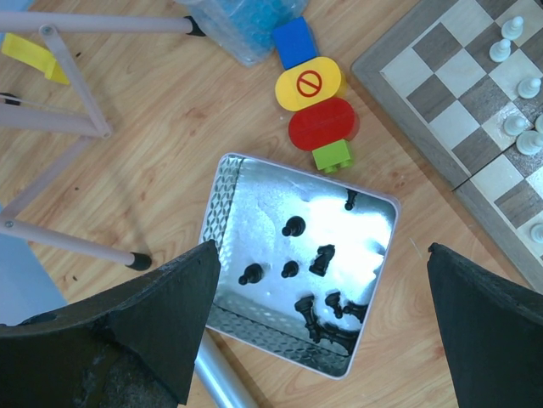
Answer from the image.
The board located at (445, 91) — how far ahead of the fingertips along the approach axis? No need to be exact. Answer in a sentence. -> The approach-axis offset between the TCP and the board located at (445, 91) is 8 in.
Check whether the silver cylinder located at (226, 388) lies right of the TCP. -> No
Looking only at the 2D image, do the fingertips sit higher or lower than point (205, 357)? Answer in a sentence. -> In the 2D image, the fingertips appear higher than point (205, 357).
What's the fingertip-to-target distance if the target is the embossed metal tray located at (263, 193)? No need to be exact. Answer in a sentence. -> The gap between the jaw tips and the embossed metal tray is about 10 in.
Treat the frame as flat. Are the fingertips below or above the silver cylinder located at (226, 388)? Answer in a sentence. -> In the frame, the fingertips are above the silver cylinder located at (226, 388).
